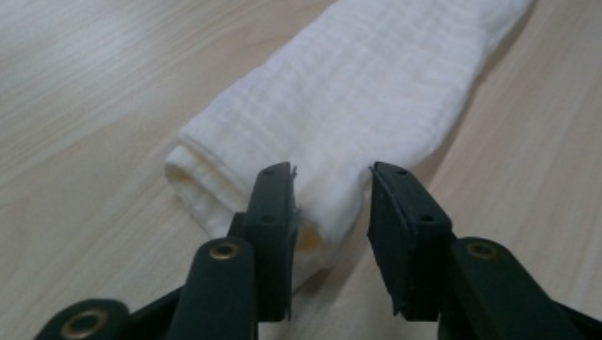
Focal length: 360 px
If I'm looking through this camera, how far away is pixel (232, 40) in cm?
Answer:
Around 17.7 centimetres.
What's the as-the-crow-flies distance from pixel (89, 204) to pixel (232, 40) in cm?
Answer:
Around 9.9 centimetres.
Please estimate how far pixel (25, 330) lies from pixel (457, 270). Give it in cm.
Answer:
Around 12.5 centimetres.
